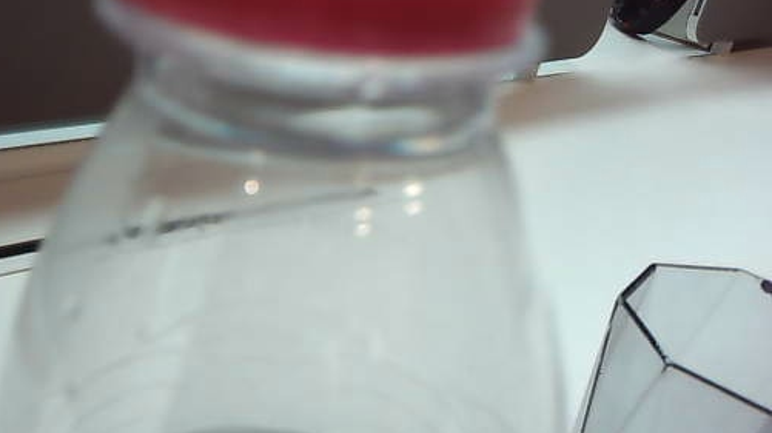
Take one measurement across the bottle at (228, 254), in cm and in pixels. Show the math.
Actual size ≈ 29.7 cm
Opposite edges: (39, 254), (527, 254)
Size in pixels = 527 - 39 = 488 px
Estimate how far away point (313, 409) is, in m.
0.328
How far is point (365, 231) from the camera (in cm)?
44.6
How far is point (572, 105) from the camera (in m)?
0.723
